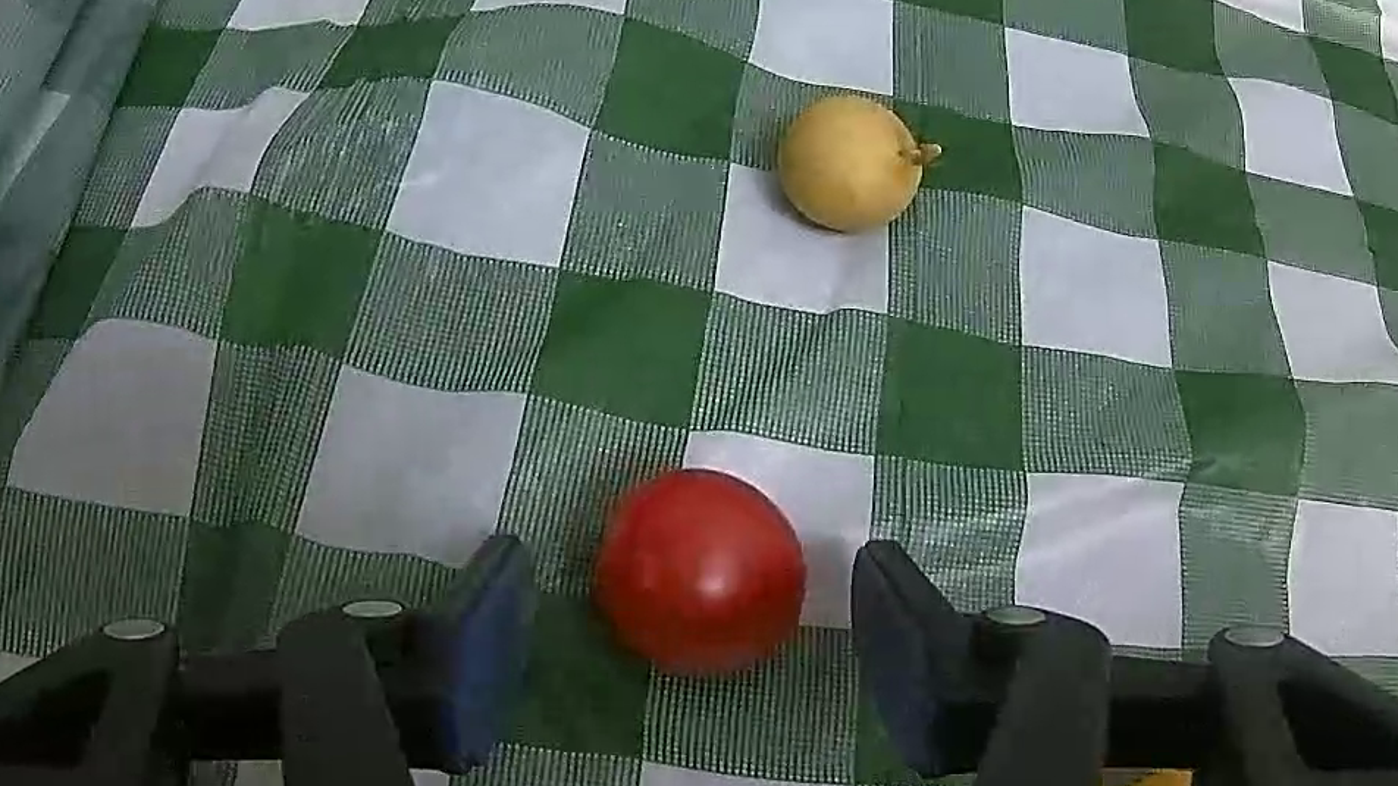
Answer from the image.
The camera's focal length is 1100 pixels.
The small yellow fruit located at (848, 163) measures 2.8 centimeters across.
The width of the red round fruit located at (701, 569) is 2.9 centimeters.
The red round fruit located at (701, 569) and the small yellow fruit located at (848, 163) sit about 8.6 centimeters from each other.
Seen from the camera, the small yellow fruit located at (848, 163) lies at a depth of 19.4 centimeters.
